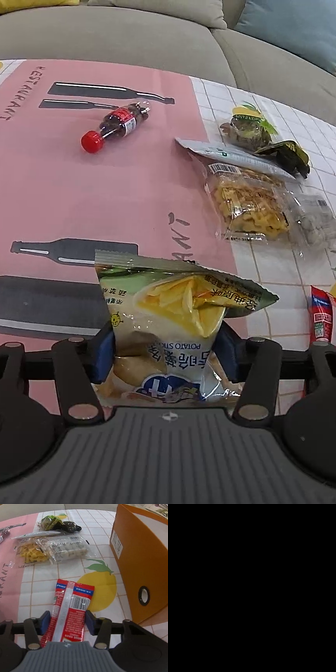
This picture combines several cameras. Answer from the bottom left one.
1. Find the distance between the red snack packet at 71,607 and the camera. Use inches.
Its depth is about 5.7 inches.
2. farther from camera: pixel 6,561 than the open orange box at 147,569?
Yes
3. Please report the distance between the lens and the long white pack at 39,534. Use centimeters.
The depth is 23.9 centimeters.
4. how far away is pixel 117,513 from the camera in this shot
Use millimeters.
It's 200 millimeters away.
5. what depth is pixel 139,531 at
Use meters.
The depth is 0.140 meters.
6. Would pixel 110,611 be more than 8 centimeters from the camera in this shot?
Yes
